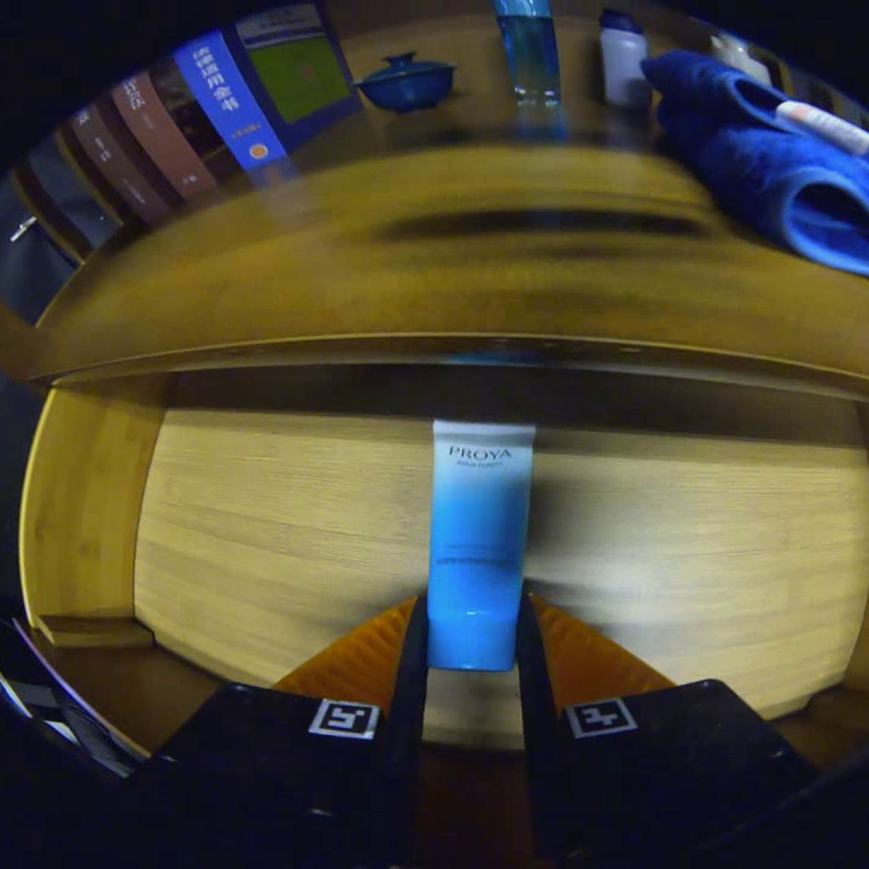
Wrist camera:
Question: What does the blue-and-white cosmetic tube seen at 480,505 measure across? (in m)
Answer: About 0.031 m across.

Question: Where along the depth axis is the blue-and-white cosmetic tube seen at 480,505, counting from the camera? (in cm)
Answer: The camera is 12.9 cm from the blue-and-white cosmetic tube seen at 480,505.

